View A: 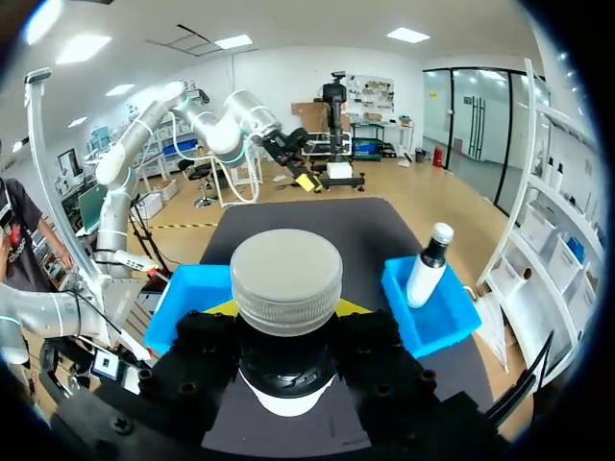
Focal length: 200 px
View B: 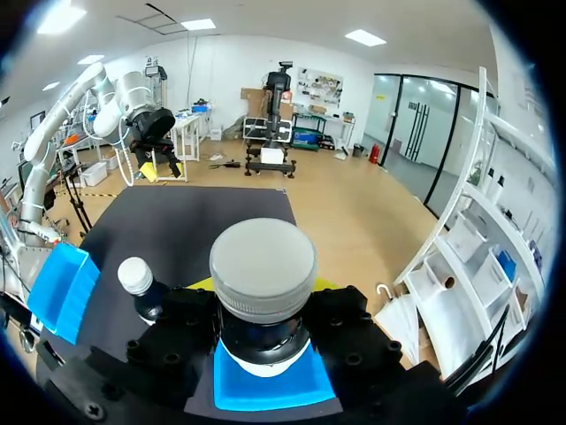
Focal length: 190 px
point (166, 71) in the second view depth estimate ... 284.3 centimetres
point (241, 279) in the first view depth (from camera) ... 7.2 centimetres
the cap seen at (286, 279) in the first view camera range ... 7.3 centimetres
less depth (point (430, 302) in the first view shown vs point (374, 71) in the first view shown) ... point (430, 302) in the first view shown
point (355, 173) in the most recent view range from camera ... 303.8 centimetres
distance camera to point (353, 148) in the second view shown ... 423.3 centimetres
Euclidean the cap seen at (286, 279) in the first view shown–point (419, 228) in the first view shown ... 219.4 centimetres
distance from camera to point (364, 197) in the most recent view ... 234.8 centimetres
